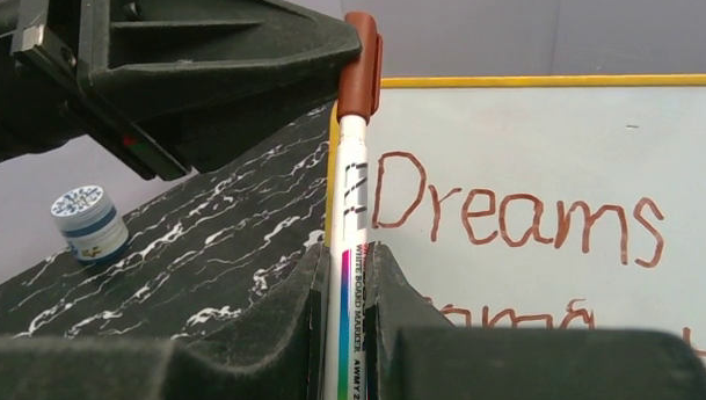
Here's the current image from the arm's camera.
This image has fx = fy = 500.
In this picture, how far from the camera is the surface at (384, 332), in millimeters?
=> around 81 mm
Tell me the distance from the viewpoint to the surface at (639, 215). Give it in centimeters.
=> around 26.2 cm
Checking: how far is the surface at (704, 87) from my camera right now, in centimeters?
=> around 25.2 cm
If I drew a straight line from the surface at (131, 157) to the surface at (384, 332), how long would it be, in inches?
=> around 5.6 in
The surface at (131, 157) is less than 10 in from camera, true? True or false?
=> true
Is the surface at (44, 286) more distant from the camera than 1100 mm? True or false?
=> false
